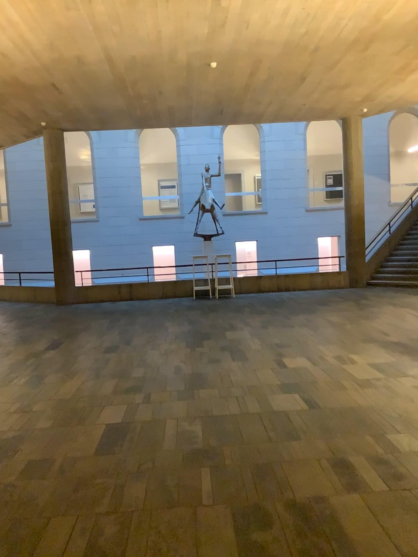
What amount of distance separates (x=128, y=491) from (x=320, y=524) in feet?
3.81

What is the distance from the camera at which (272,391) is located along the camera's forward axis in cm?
457

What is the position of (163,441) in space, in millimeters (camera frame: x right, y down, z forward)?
(-344, 1299, 3547)

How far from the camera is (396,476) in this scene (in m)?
2.91

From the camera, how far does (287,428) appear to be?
12.1 ft

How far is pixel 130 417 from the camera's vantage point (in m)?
4.05

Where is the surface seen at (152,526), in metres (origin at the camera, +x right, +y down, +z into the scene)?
(-0.30, 1.39, 2.52)

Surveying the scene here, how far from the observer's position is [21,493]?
2.88m

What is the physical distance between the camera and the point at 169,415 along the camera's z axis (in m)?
4.07

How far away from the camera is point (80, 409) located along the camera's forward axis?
4309 millimetres

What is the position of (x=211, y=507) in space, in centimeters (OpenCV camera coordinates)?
(2, 136, 267)

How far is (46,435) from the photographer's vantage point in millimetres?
3766

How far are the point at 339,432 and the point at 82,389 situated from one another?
105 inches

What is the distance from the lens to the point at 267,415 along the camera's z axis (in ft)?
13.0
